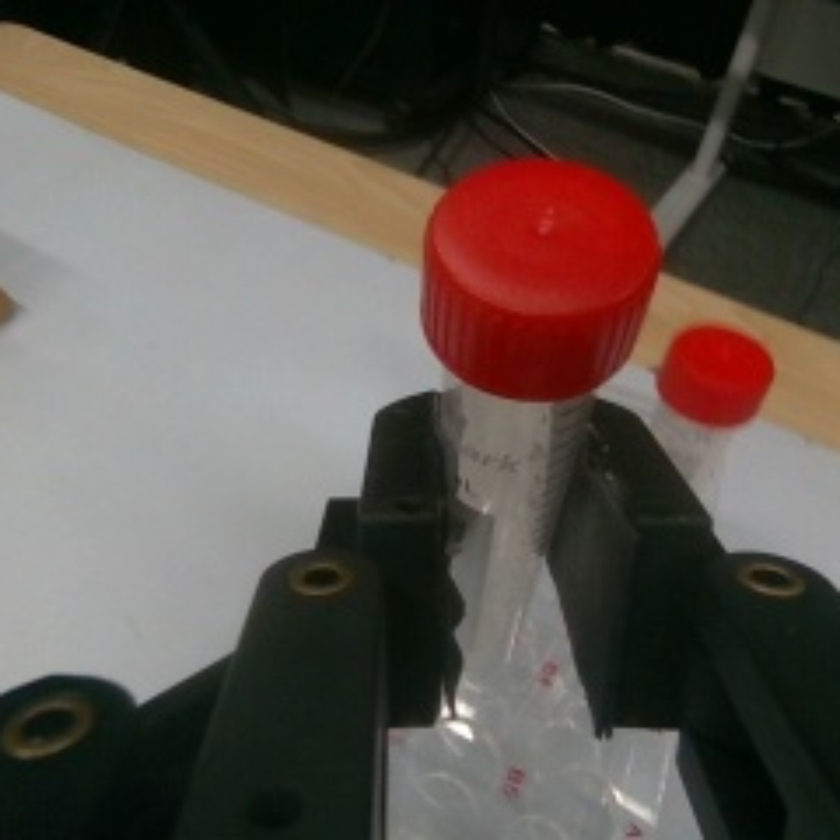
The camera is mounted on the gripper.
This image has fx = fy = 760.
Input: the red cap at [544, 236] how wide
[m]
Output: 0.016
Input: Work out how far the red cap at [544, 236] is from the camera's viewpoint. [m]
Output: 0.053
